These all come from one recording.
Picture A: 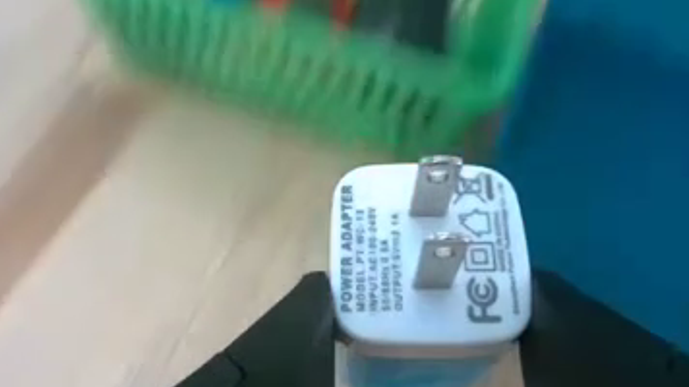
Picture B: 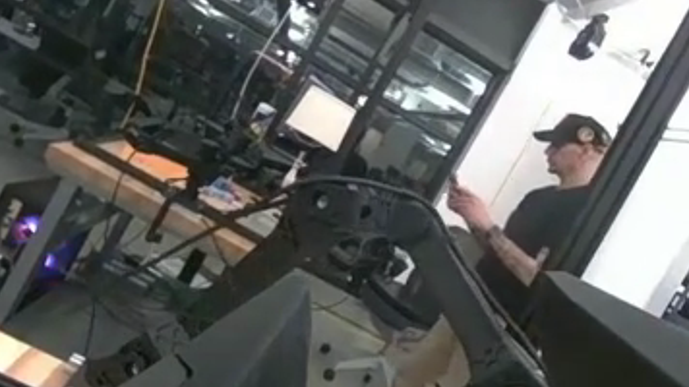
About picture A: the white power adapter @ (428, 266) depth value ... 9.8 cm
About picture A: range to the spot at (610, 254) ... 22.2 cm
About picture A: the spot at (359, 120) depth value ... 21.1 cm
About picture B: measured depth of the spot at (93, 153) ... 203.7 cm
